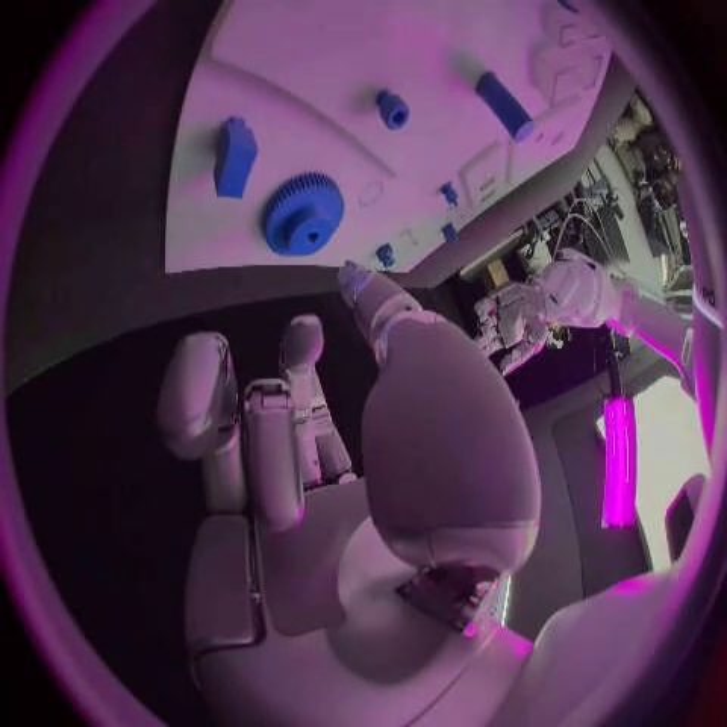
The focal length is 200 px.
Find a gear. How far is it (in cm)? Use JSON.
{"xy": [303, 212], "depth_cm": 11.9}
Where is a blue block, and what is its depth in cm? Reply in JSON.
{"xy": [234, 158], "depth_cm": 5.6}
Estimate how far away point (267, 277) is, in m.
0.189
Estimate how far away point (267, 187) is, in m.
0.102
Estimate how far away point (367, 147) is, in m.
0.106
